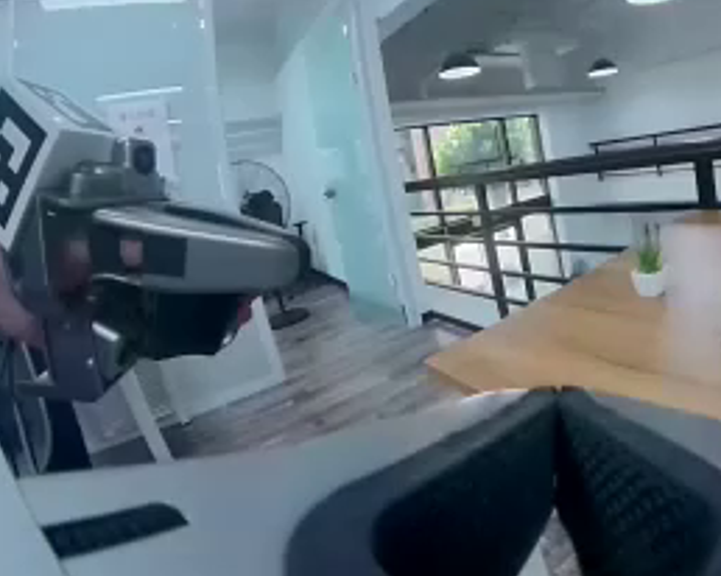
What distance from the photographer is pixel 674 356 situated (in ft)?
1.48

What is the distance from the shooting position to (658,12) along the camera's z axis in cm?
390.7

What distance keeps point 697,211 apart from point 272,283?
132.4cm

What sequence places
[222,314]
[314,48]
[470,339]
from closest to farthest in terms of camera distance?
[222,314] → [470,339] → [314,48]

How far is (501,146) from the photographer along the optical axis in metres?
5.82

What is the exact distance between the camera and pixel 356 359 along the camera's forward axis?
9.268ft

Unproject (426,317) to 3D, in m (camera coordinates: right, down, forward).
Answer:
(0.443, 0.211, 3.037)

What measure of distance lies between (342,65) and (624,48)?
4.74 metres

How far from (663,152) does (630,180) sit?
562.2cm

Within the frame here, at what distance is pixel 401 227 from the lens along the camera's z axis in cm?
289.9

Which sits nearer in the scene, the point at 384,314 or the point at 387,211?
the point at 387,211

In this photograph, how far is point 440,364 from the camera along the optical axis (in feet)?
2.24

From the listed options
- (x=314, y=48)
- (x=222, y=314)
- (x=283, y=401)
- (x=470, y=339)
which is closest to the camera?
(x=222, y=314)

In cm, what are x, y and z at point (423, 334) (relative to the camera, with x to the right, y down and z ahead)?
(40.0, 31.0, 288.5)

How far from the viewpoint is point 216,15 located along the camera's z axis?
2588 mm

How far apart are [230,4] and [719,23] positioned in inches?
222.53

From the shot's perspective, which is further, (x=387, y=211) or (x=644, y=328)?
(x=387, y=211)

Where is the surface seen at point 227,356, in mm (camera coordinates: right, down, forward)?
(-767, 397, 2669)

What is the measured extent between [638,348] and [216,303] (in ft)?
1.71

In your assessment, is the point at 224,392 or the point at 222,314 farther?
the point at 224,392

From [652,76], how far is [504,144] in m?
2.60

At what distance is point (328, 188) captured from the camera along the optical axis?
3560 mm

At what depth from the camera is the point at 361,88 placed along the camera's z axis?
2.69 m
